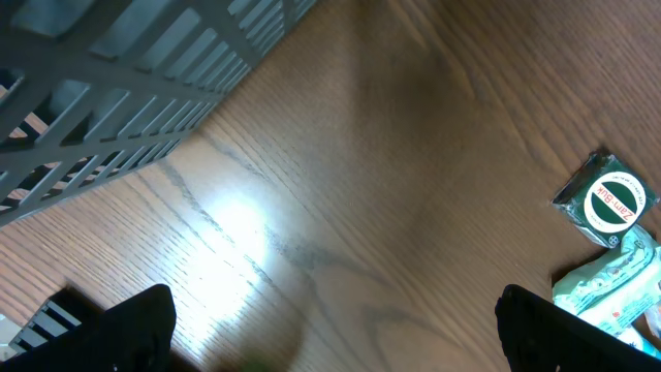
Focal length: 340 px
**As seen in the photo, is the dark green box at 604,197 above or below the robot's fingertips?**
In the photo, the dark green box at 604,197 is above the robot's fingertips.

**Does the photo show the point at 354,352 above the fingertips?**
No.

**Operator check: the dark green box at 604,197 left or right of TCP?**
From the hand's current position, the dark green box at 604,197 is to the right.

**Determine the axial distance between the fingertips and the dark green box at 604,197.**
Moving straight along its axis, the tool tip reaches the level of the dark green box at 604,197 after 19.2 centimeters.

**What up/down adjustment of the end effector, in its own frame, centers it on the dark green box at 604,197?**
In the gripper's own frame, the vertical correction needed to align with the dark green box at 604,197 is 6.7 centimeters down.

